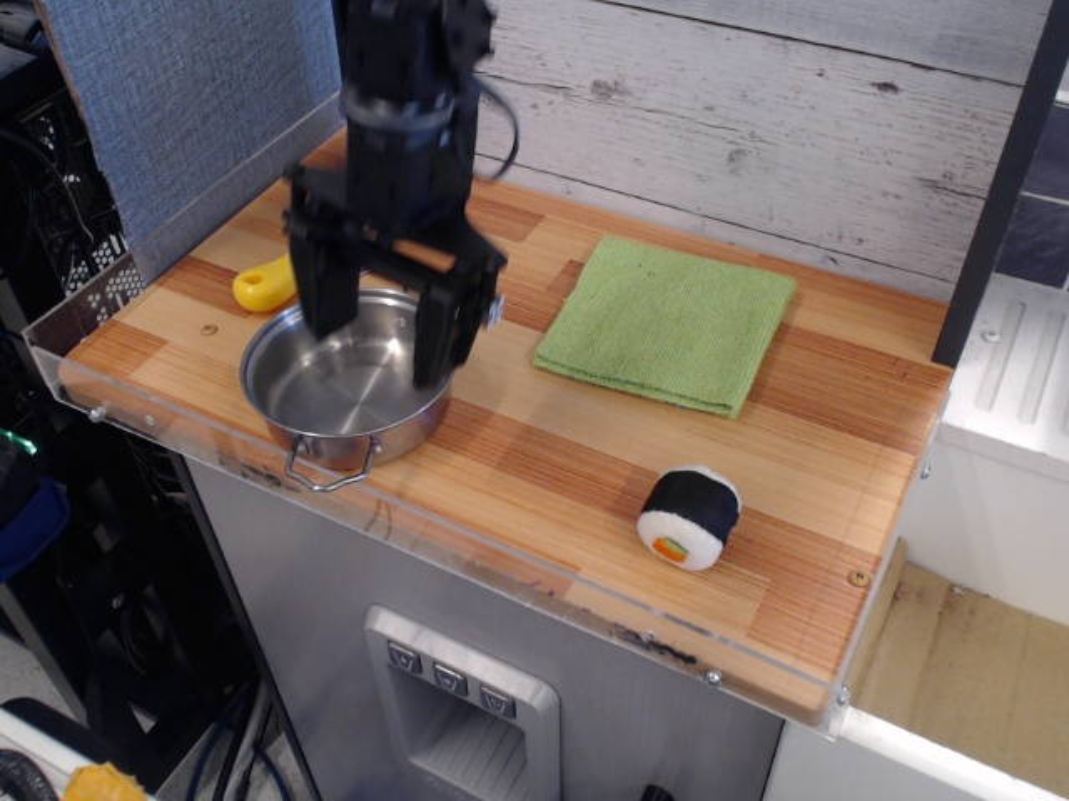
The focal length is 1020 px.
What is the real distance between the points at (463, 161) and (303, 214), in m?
0.069
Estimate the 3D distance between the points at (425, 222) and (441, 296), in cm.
3.1
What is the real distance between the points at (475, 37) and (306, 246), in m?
0.106
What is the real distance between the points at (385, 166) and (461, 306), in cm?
5.9
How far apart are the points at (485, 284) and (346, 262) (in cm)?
6.5
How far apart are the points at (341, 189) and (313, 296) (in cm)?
4.6
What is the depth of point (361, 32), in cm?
33.9
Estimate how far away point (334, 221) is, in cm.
41.0
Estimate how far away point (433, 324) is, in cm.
38.4
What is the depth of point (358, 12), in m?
0.335
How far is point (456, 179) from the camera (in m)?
0.392
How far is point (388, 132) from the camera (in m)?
0.347
